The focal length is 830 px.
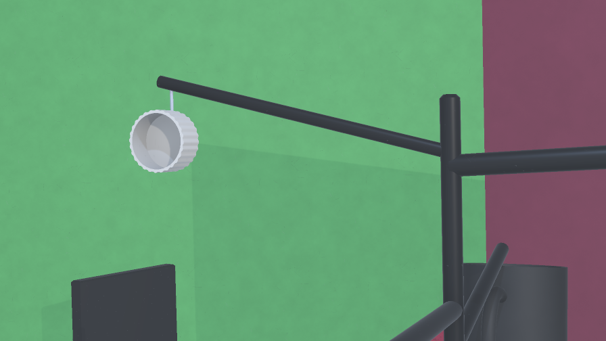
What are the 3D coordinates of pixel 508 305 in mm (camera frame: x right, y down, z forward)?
(147, 97, 593)

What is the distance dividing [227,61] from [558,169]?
225.3 cm

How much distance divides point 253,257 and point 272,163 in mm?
306

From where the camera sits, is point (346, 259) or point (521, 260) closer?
point (521, 260)

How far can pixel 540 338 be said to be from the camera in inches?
23.26

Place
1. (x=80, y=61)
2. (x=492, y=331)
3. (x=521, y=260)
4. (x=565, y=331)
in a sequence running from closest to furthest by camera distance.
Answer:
(x=492, y=331) → (x=565, y=331) → (x=521, y=260) → (x=80, y=61)

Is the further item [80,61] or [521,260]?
[80,61]

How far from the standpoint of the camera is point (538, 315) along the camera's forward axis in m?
0.59

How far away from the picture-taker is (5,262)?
2612 millimetres

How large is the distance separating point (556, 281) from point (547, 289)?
11mm

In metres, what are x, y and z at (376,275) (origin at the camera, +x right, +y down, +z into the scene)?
(0.235, 0.337, 2.656)

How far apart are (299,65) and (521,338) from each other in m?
2.10

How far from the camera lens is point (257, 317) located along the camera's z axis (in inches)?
104.16

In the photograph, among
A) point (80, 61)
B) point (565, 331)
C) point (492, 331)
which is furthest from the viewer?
point (80, 61)

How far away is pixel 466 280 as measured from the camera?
2.037 feet

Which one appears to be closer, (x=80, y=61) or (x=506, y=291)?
(x=506, y=291)

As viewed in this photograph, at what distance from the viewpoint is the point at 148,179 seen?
262.1 centimetres

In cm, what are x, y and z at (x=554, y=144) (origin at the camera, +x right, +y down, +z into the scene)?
(25.4, -2.6, 83.8)

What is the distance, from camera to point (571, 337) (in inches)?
32.88

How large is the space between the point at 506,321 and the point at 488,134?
0.33m

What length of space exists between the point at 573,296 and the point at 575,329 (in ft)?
0.11

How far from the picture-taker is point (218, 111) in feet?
8.61

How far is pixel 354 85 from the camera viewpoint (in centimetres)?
263.7
